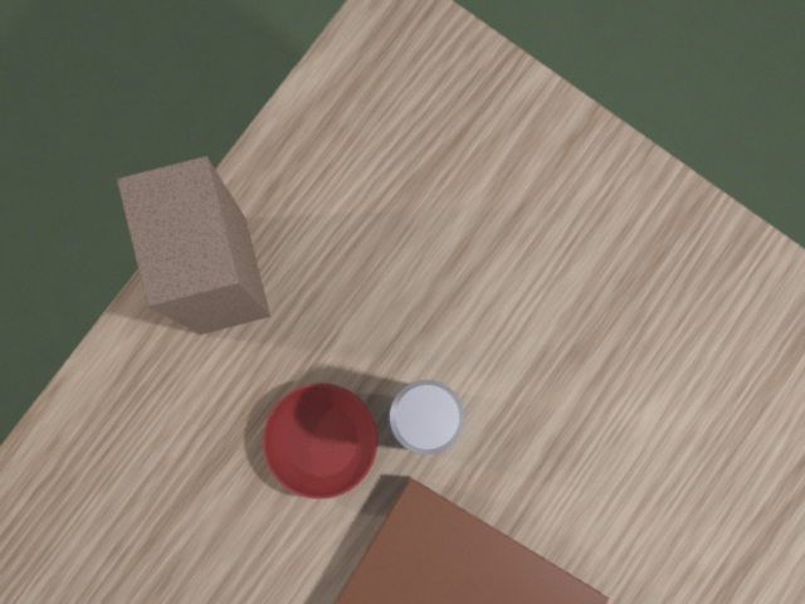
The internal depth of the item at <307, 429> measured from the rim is 2.2 cm.
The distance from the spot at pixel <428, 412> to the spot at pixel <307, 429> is 16.0 cm.
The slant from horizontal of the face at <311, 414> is 1°.
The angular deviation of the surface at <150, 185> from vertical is 90°.
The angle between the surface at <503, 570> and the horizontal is 0°.
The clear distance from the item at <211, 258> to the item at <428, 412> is 12.5 cm.
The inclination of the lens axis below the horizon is 83°.
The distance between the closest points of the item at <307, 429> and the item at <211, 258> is 6.6 cm.
